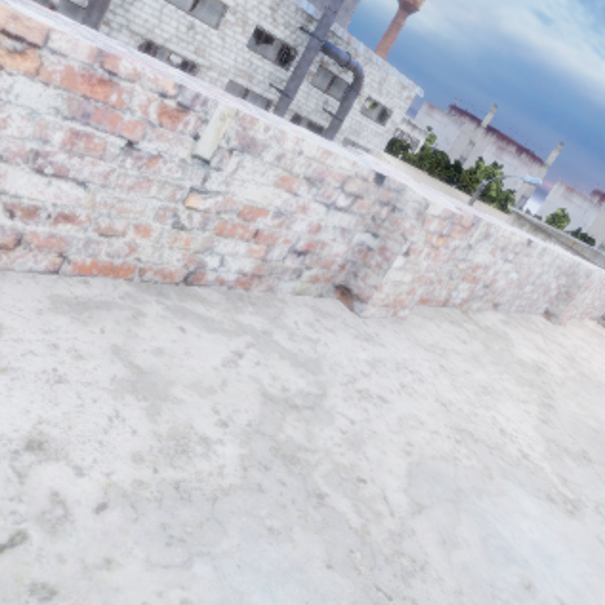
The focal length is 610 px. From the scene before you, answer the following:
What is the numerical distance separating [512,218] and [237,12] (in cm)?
3164

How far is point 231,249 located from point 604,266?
48029 millimetres

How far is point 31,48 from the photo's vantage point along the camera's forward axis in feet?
5.87

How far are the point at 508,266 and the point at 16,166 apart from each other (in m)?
4.43

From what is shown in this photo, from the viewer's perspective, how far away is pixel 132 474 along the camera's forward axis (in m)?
1.61

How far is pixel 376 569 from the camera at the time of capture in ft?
5.69

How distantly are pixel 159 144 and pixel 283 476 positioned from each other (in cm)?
123

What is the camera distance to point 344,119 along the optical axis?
31172 mm

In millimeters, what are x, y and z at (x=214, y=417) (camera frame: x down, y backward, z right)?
(372, -2009, -273)

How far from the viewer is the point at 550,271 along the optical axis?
21.1 ft

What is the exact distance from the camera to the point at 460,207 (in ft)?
13.9

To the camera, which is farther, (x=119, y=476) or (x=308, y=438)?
(x=308, y=438)

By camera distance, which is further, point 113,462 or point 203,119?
point 203,119

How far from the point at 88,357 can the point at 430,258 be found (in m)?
2.38

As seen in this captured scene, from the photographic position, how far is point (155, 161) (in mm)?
2276

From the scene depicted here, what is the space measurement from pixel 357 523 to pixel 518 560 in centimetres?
72

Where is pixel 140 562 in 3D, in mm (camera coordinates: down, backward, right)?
(574, -1387, -350)

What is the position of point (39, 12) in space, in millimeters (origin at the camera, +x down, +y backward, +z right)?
(-844, -1888, -755)

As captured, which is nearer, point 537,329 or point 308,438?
point 308,438

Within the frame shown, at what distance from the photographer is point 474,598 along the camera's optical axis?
6.00ft

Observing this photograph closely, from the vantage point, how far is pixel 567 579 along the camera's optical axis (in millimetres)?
2195

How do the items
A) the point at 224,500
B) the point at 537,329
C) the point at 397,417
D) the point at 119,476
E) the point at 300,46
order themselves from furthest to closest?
1. the point at 300,46
2. the point at 537,329
3. the point at 397,417
4. the point at 224,500
5. the point at 119,476

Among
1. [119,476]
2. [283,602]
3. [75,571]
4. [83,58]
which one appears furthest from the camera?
[83,58]
